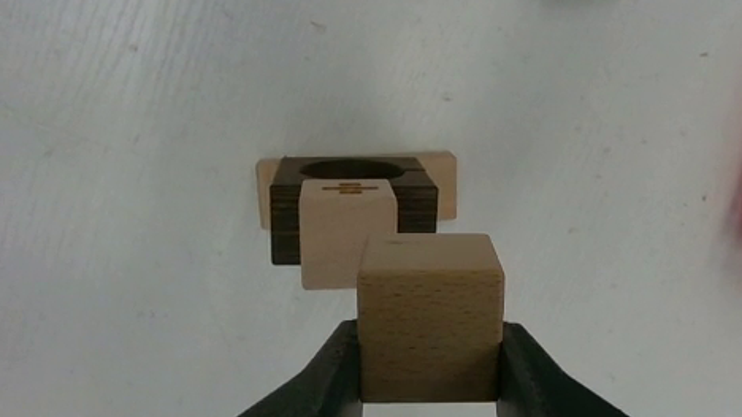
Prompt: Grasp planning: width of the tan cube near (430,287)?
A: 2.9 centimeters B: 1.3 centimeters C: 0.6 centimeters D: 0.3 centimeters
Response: A

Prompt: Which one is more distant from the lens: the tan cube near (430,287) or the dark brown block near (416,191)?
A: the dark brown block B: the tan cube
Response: A

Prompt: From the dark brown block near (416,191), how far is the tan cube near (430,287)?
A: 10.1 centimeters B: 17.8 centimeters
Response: A

